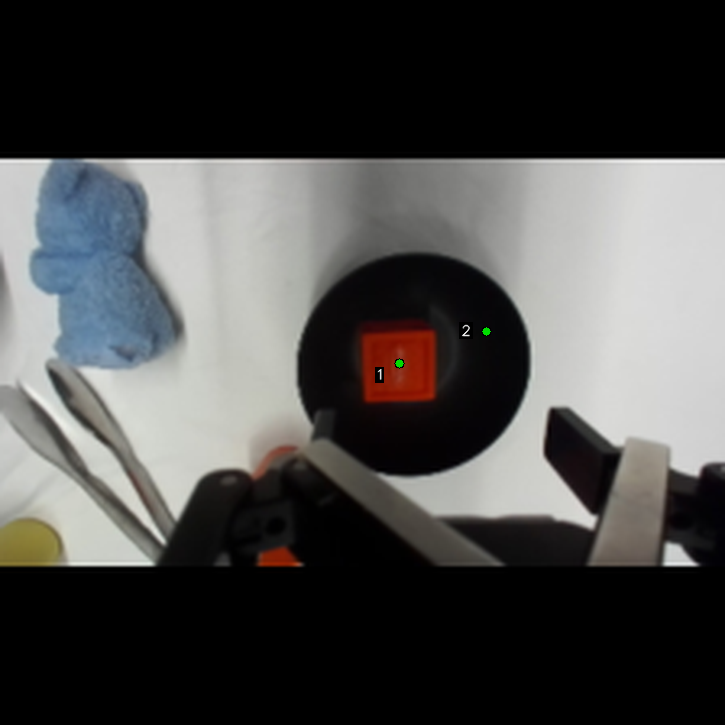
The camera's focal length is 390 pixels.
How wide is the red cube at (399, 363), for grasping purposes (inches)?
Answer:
It's about 2.2 inches across.
